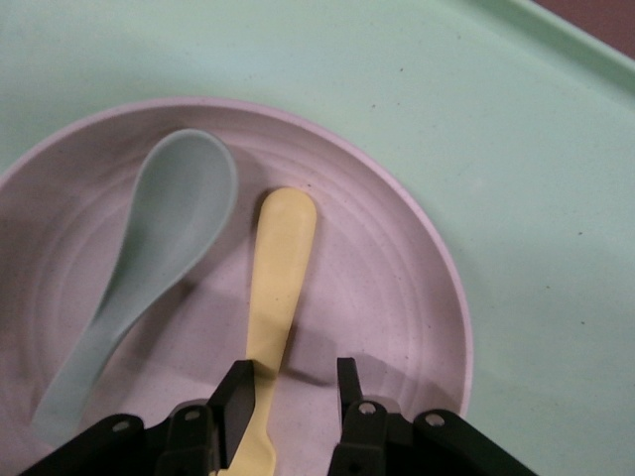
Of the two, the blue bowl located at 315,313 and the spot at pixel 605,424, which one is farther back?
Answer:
blue bowl not visible
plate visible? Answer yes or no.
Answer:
yes
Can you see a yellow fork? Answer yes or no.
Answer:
yes
